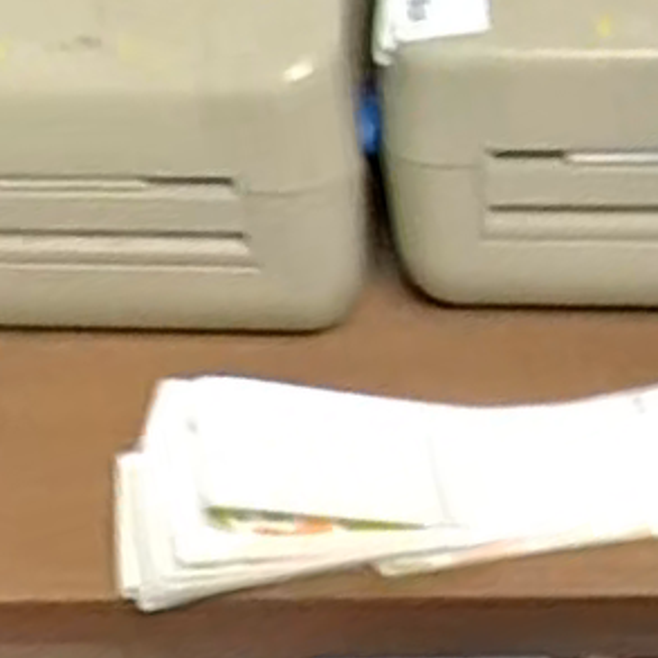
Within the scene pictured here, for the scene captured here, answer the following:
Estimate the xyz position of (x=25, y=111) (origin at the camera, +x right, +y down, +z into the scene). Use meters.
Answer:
(-0.102, -0.074, 0.456)

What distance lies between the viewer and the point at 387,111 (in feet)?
1.540

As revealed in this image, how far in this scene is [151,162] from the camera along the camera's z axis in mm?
461

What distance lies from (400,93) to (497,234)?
6.6cm

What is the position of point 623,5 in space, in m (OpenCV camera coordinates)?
(0.099, -0.109, 0.441)

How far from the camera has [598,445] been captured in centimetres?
48.1

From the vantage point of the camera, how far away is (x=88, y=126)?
457mm

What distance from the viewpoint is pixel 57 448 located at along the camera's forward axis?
50.2 centimetres

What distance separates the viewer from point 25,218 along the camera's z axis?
0.485m

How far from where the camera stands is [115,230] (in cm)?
48.3

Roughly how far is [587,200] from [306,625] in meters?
0.198

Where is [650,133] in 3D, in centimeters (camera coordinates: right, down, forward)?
(11.1, -6.7, 45.3)

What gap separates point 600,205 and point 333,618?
0.190 m

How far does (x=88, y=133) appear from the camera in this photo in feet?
1.503

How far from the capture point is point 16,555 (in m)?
0.472

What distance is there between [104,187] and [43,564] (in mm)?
132
